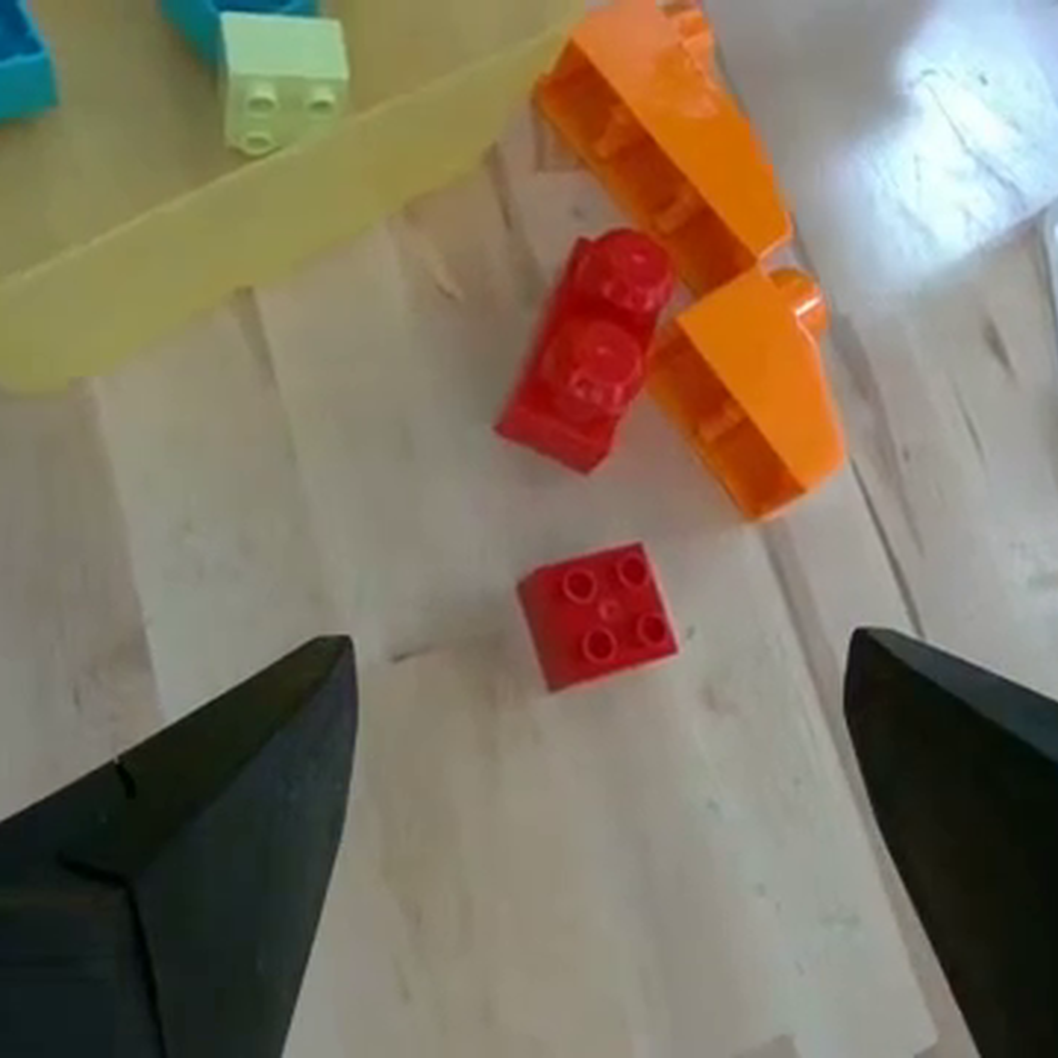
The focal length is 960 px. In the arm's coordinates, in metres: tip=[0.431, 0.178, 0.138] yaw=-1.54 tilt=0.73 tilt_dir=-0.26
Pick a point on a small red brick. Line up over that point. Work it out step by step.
Small red brick: pixel (598, 615)
Going straight down, the gripper lands at: (432, 780)
Offset right in the picture ≈ 0.039 m
Offset up in the picture ≈ 0.042 m
Picture right, in the arm's axes = (cos(yaw), sin(yaw)) = (cos(-1.54), sin(-1.54)) = (0.031, -1.000)
Picture up, in the arm's axes = (-sin(yaw), cos(yaw)) = (1.000, 0.031)
Move = offset right × picture right + offset up × picture up = 0.039 × (0.031, -1.000) + 0.042 × (1.000, 0.031) = (0.043, -0.038) m
New position = tip + move = (0.431, 0.178) + (0.043, -0.038) = (0.474, 0.140) m
Length of the move = √(0.043² + (-0.038)²) = 0.057 m
Lined up already (within 0.02 m)? 0.057 ≥ 0.02, so no
